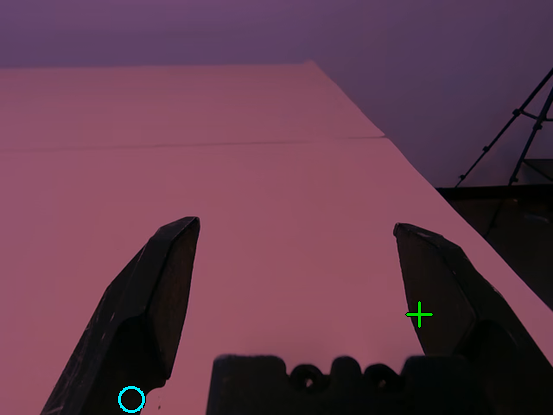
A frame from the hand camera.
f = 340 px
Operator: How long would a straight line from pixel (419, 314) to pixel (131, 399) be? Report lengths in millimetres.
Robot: 80 millimeters
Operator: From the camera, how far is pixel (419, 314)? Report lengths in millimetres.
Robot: 101 millimeters
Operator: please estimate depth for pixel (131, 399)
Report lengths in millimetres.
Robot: 71 millimeters
